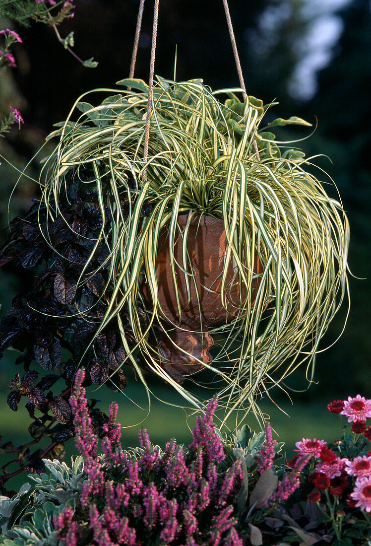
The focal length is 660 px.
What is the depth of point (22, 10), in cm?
103.3
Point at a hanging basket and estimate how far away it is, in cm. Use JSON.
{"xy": [207, 192], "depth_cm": 95.3}
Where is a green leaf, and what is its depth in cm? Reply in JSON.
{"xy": [289, 121], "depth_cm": 105.6}
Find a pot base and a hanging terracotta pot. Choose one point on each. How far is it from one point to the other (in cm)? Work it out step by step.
Pot base: pixel (179, 358), depth ≈ 93.8 cm
Hanging terracotta pot: pixel (207, 282), depth ≈ 90.0 cm
Gap in the image plane ≈ 11.4 cm
Depth gap = 93.8 − 90.0 = 3.8 cm
Total distance = √(gap in the image plane² + depth gap²) = √(11.4² + 3.8²) = 12.0 cm
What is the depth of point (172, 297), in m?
0.902
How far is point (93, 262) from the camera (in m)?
0.902
